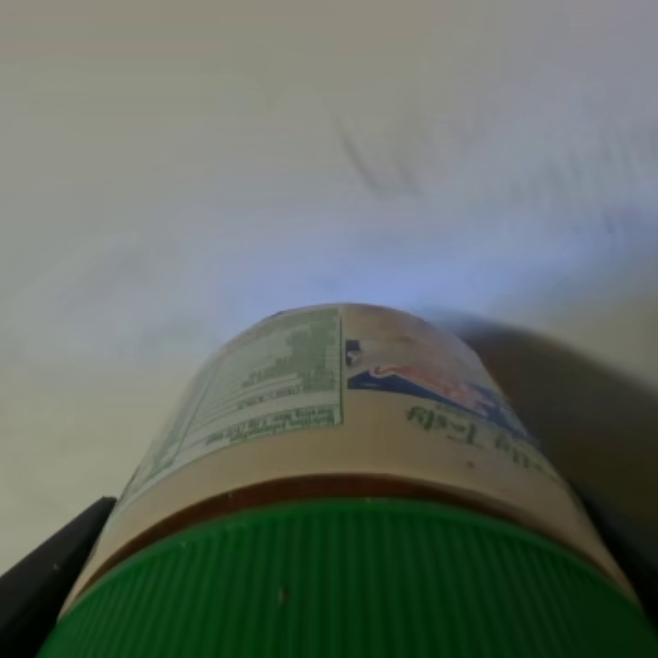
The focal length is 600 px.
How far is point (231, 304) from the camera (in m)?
0.161
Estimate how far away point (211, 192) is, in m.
0.139
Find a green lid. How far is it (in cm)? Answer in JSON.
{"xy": [379, 576], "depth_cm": 5.6}
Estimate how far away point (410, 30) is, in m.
0.109
